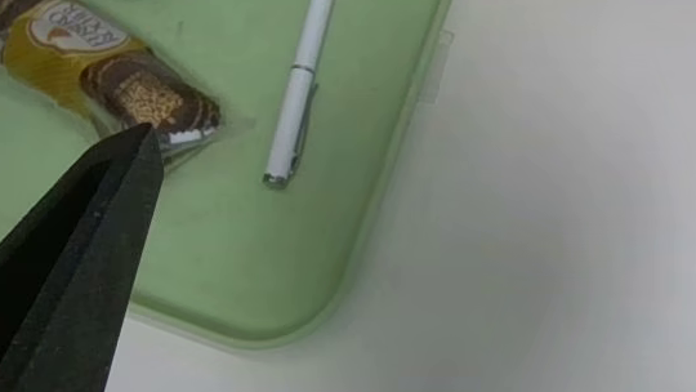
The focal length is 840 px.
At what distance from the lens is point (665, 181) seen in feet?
0.948

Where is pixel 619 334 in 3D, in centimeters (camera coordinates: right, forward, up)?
(9.2, 27.8, -4.7)

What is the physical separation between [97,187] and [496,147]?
0.220 meters

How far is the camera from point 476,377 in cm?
28.5

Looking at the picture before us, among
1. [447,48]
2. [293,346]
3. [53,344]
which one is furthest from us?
[447,48]

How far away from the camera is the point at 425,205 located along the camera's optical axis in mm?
306

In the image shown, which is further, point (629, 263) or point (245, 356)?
point (245, 356)

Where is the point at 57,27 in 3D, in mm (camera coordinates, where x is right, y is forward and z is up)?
(-108, 319, 63)

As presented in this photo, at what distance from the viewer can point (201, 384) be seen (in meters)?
0.306

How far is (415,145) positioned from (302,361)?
0.294 ft

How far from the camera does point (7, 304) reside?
0.089 m

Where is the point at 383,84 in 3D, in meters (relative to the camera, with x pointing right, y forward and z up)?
(0.014, 0.322, 0.043)

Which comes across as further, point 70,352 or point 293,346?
point 293,346

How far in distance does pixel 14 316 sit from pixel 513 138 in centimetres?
23.9

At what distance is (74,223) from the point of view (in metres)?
0.099

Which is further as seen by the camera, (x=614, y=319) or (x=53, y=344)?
(x=614, y=319)

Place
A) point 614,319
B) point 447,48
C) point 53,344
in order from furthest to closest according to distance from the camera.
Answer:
point 447,48 > point 614,319 > point 53,344

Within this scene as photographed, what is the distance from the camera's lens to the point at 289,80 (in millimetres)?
323

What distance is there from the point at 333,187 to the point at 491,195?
0.059 m

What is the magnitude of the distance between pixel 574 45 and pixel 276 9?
120mm

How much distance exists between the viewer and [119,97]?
0.307m

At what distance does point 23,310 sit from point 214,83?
25.5 cm

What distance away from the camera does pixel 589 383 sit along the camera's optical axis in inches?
10.86
